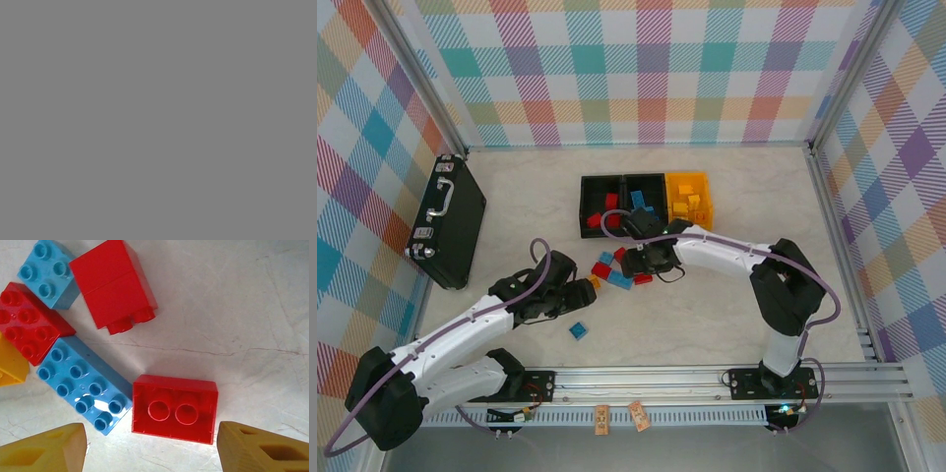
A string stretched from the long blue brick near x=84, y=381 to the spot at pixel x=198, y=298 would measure 3.5 inches.
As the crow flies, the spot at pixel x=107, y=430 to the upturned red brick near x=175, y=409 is 1.8 inches.
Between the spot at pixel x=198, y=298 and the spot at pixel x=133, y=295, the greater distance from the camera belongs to the spot at pixel x=198, y=298.
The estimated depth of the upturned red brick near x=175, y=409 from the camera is 5.0 inches.
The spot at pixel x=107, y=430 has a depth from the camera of 5.5 inches.
